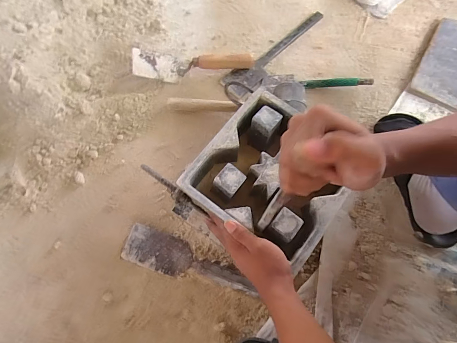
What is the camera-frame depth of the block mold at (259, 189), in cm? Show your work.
Opposite edges: (214, 135), (332, 219)
True size across the line of sight ≈ 24.8 cm
Size in pixels = √((332 - 214)² + (219 - 135)²) = 145 px
Focal length ≈ 300 px
Distance from the camera = focal length × true size / size in pixels = 300 × 24.8 / 145 = 51.3 cm
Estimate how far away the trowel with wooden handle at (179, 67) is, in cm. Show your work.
Opposite edges: (131, 59), (253, 66)
True size across the line of sight ≈ 27.4 cm
Size in pixels = √((253 - 131)² + (66 - 59)²) = 122 px
Distance from the camera = focal length × true size / size in pixels = 300 × 27.4 / 122 = 67.4 cm
